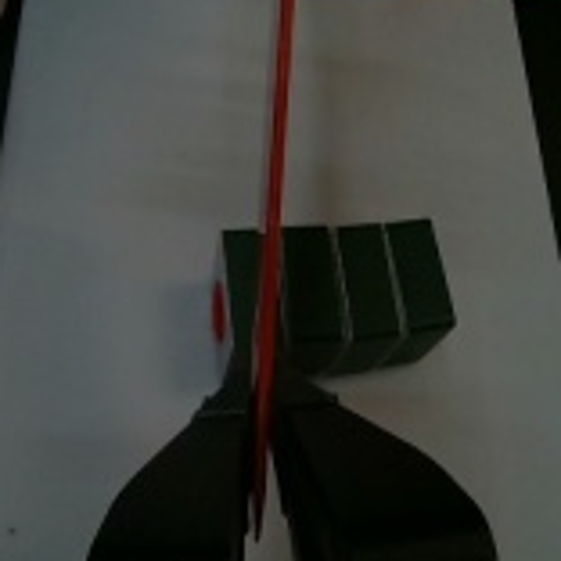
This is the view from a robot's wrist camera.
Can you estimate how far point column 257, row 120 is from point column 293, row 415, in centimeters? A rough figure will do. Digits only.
17

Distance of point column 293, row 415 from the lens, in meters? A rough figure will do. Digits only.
0.11

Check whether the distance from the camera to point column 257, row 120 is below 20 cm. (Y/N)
N

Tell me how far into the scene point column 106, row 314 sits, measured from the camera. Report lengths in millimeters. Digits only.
220

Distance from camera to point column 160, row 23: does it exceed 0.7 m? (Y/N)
N

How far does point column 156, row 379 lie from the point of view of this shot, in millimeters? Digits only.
216

